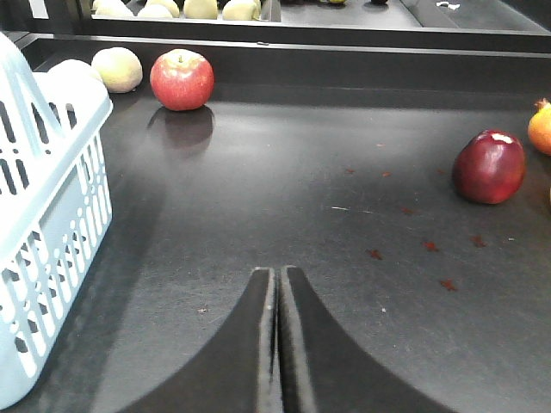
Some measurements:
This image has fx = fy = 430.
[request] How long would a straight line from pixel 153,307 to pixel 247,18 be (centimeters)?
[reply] 77.2 centimeters or so.
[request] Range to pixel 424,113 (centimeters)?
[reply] Maybe 73.3 centimeters.
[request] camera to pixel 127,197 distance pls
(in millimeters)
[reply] 515 millimeters or so.
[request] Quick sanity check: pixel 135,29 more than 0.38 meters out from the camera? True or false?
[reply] True.
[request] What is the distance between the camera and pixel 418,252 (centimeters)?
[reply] It's about 45.5 centimeters away.
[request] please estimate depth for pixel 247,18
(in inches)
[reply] 38.2 inches, roughly.
